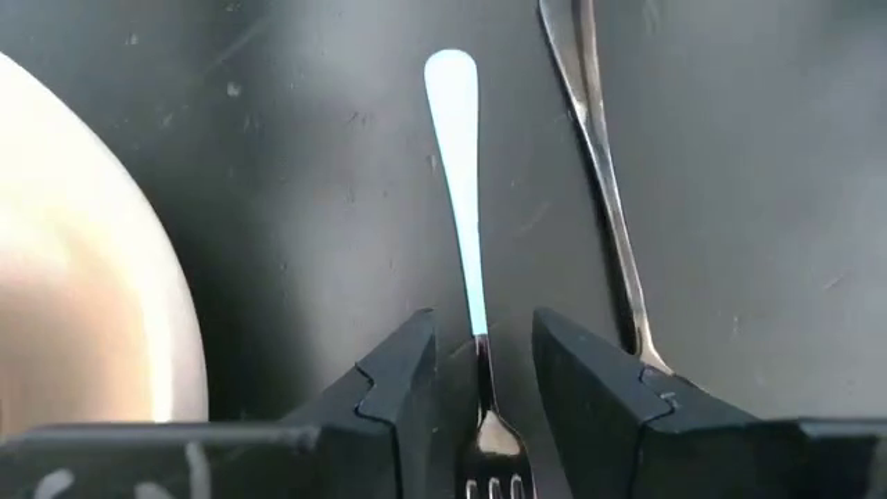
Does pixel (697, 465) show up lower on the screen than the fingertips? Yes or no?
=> Yes.
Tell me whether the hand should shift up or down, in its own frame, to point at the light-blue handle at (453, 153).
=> up
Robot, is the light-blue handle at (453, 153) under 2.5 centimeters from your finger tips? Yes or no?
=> No.
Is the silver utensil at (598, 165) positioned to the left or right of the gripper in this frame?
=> right
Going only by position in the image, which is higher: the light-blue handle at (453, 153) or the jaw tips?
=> The light-blue handle at (453, 153).
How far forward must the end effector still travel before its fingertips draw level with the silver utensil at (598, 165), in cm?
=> 4.4
